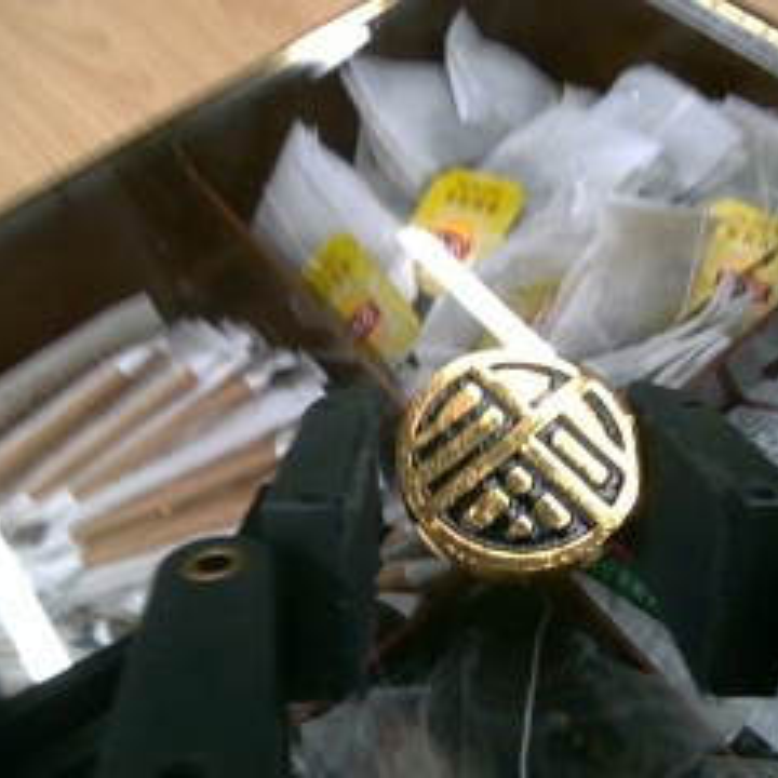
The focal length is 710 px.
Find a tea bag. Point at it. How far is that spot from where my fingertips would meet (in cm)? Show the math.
Where the fingertips would meet: at (498, 443), depth ~ 11.2 cm
Tea bag: at (627, 283), depth ~ 15.1 cm
Ahead = object depth - fingertip depth = 15.1 - 11.2 = 3.9 cm
Right of the fingertips ~ 3.1 cm
Down from the fingertips ~ -3.1 cm
Total distance = sqrt(ahead**2 + right**2 + down**2) = sqrt(3.9**2 + 3.1**2 + (-3.1)**2) = 5.9 cm
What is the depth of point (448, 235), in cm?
16.4
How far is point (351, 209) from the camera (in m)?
0.166
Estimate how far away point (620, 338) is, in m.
0.146
